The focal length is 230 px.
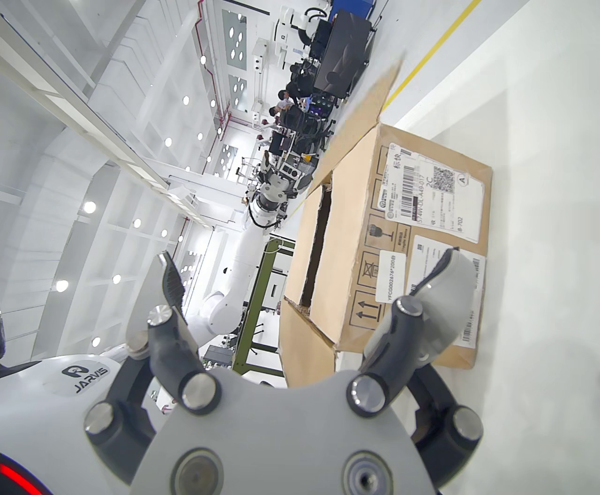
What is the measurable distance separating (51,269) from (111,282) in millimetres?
1322

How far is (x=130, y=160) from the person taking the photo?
4.61 meters

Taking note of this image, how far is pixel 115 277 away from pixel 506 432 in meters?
6.77

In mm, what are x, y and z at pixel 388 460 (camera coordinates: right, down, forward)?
(22, 50, 45)

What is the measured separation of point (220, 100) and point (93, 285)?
626.6 centimetres

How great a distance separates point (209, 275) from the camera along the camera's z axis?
7.05 metres

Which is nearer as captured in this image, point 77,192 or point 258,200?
point 258,200

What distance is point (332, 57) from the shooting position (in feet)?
10.04

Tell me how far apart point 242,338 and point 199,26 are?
7.75 meters

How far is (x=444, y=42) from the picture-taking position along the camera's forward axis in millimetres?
1472

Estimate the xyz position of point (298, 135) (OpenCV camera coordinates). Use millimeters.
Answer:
(124, -1958, 4391)

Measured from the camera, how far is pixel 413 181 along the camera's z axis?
0.23m

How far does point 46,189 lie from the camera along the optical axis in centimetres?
357.5

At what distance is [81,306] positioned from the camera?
172.87 inches

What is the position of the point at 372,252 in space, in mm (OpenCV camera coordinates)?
(76, 17, 210)

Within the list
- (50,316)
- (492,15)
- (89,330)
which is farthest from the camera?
(89,330)

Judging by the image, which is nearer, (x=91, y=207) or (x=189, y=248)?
(x=91, y=207)

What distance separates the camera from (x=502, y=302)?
0.21 metres

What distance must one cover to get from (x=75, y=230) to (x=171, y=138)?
10.798 ft

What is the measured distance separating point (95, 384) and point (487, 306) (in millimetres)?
527

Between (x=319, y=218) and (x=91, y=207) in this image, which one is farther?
(x=91, y=207)

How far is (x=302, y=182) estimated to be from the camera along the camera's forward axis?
562mm

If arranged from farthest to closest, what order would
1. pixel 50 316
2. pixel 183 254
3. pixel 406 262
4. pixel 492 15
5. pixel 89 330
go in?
pixel 183 254 → pixel 89 330 → pixel 50 316 → pixel 492 15 → pixel 406 262
